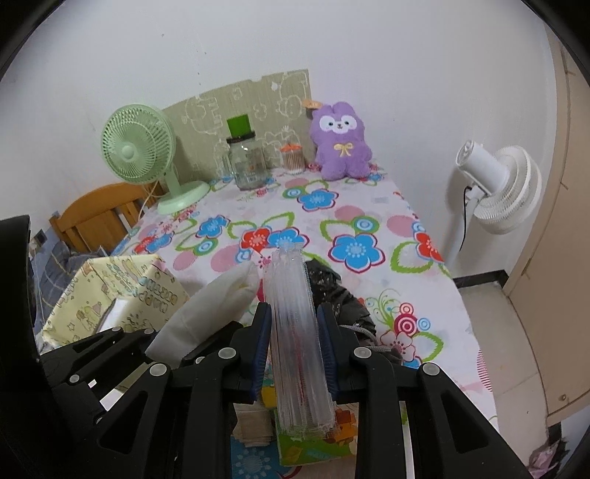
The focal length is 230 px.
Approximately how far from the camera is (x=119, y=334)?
0.360ft

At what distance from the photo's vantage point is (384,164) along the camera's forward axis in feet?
2.02

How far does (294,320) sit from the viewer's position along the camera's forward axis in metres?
0.10

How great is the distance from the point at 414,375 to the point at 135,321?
0.23 m

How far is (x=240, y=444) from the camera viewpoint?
0.464 ft

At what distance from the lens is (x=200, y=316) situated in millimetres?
114

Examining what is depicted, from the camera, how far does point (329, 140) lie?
0.48 metres

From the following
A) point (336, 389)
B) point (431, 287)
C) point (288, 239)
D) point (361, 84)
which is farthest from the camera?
point (361, 84)

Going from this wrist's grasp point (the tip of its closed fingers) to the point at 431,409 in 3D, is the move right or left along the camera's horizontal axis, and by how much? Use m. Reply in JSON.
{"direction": "right", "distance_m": 0.041}

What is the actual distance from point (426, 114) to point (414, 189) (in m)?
0.26

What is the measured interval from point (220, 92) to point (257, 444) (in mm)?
727

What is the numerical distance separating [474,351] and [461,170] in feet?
1.74

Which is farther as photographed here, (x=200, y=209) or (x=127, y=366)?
(x=200, y=209)

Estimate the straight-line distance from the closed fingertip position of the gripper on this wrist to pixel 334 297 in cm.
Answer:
10.9

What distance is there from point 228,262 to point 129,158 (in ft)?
1.20

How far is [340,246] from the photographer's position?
12.97 inches

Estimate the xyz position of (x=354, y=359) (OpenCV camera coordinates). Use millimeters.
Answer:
(22, 39, 74)

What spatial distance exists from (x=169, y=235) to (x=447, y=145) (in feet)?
2.72

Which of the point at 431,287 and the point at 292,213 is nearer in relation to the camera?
the point at 431,287

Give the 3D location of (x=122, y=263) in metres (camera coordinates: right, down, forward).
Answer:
(-0.225, 0.015, 0.239)

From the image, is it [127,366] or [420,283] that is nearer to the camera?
[127,366]

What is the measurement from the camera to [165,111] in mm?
517

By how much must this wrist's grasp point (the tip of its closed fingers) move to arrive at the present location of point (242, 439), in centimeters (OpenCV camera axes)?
(-4.5, 12.5, 1.3)

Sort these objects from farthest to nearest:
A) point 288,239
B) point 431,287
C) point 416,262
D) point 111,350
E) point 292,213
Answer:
point 292,213 > point 288,239 > point 416,262 > point 431,287 > point 111,350

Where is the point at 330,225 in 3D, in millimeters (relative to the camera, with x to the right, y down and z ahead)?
(62, -45, 373)

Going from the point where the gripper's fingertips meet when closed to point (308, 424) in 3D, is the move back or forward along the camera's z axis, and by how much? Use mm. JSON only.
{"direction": "back", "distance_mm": 53}

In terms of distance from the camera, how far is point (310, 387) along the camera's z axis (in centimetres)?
8.5
